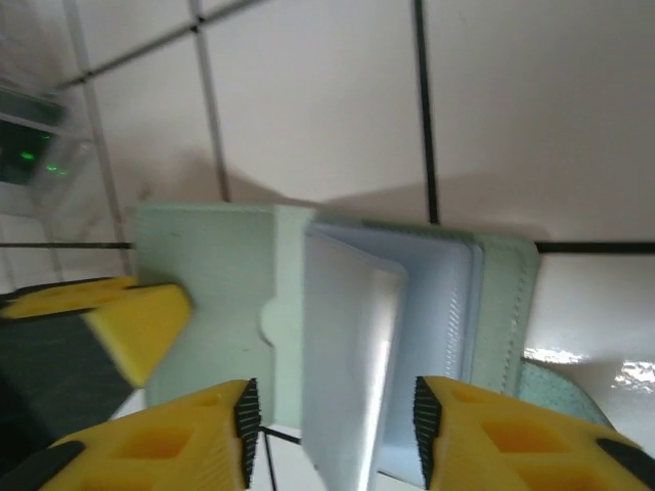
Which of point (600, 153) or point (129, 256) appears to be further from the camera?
point (129, 256)

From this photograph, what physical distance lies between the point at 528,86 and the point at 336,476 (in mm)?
140

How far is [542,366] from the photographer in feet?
0.425

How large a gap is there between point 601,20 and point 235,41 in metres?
0.130

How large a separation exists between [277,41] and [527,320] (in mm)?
136

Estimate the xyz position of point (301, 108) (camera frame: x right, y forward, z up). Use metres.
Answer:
(-0.010, 0.158, 0.055)

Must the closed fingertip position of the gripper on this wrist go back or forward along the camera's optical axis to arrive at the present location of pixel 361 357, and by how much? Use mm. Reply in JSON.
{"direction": "forward", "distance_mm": 33}

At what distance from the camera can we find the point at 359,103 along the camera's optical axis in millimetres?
144

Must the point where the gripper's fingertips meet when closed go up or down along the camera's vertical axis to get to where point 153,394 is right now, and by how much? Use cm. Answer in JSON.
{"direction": "down", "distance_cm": 3.5}

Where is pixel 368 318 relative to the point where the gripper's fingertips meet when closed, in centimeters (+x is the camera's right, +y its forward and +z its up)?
(1.0, 2.9, 1.4)

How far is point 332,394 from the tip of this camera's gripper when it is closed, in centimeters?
5.5

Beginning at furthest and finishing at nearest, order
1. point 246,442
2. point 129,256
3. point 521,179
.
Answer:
1. point 129,256
2. point 521,179
3. point 246,442

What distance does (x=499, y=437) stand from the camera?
6.8cm

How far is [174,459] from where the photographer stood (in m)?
0.059

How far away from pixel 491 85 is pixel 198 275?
0.448ft

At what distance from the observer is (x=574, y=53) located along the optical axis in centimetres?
10.7

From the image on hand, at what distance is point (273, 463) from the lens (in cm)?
21.7

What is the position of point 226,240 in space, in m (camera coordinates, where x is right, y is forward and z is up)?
(-0.044, 0.176, 0.004)

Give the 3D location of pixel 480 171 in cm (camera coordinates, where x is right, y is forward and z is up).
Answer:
(4.8, 12.7, 2.5)

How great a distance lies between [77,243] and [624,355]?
0.315 meters

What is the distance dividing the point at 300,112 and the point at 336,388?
0.344 ft

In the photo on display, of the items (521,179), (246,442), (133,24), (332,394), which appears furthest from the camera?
(133,24)

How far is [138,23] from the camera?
0.650ft

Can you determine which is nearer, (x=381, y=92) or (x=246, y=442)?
(x=246, y=442)

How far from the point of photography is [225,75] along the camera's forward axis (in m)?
0.175

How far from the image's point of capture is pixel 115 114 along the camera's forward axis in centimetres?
22.5

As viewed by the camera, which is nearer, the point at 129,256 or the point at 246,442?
the point at 246,442
